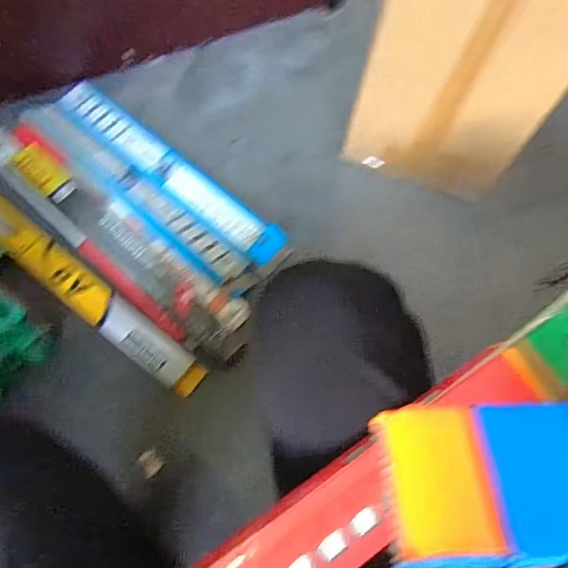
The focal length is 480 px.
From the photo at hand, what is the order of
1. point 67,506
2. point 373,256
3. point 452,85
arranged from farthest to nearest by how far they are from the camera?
point 373,256 > point 452,85 > point 67,506

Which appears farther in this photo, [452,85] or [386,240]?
[386,240]

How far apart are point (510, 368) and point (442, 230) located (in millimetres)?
564

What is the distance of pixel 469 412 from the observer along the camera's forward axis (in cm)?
20.4

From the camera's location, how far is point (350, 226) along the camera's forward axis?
90.0 centimetres

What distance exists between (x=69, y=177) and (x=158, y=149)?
167mm

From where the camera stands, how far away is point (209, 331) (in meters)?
0.77

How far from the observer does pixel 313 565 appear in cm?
29.8

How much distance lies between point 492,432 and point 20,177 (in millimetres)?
912

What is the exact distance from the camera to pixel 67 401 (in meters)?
0.78

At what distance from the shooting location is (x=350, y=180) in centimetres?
92.5

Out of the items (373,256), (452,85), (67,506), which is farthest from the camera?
(373,256)

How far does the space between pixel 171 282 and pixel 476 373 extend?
55.7 cm

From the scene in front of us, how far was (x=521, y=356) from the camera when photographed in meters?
0.34

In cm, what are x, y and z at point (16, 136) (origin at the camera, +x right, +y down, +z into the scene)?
(-51.2, -28.4, 91.9)

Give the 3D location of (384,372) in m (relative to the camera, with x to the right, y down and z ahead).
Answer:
(0.088, 0.077, 0.417)

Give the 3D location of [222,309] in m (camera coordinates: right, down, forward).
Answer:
(-0.101, 0.041, 0.784)

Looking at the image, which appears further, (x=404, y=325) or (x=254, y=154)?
(x=254, y=154)

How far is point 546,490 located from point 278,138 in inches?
32.93

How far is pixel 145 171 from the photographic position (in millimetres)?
875

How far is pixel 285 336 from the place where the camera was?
16.48 inches

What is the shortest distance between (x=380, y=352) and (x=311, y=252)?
467 mm

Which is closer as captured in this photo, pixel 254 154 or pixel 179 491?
pixel 179 491
